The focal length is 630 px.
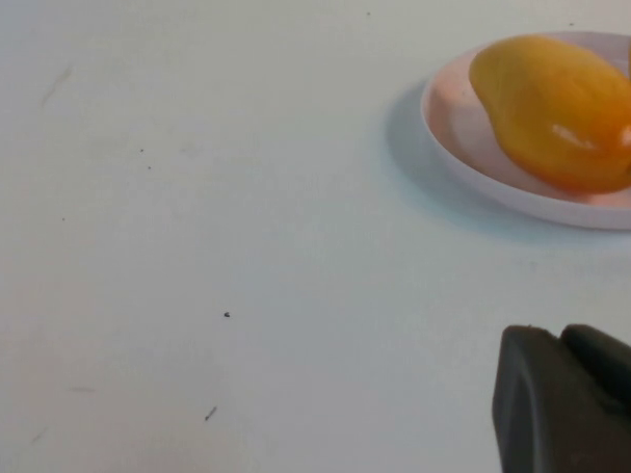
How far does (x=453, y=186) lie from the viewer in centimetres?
35.3

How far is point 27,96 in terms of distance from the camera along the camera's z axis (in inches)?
19.49

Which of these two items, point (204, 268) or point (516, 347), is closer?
point (516, 347)

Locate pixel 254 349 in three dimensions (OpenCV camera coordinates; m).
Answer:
(-0.028, 0.051, 0.282)

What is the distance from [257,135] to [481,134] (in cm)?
14.4

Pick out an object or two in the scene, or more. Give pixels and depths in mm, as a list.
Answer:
- orange fruit (562, 111): 297 mm
- pink plate (462, 149): 377 mm

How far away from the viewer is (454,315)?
284mm

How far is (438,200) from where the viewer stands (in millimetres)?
346

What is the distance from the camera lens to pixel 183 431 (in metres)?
0.25

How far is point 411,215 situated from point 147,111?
0.23 meters

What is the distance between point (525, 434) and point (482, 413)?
0.16m

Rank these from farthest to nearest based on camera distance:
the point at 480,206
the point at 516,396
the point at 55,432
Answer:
the point at 480,206 → the point at 55,432 → the point at 516,396

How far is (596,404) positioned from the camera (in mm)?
82

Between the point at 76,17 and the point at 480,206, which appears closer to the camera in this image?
the point at 480,206

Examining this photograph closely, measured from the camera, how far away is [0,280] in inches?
13.21

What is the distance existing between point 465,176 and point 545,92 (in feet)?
0.20

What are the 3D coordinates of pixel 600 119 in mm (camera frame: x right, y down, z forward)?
(129, -53, 289)

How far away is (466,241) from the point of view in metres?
0.32
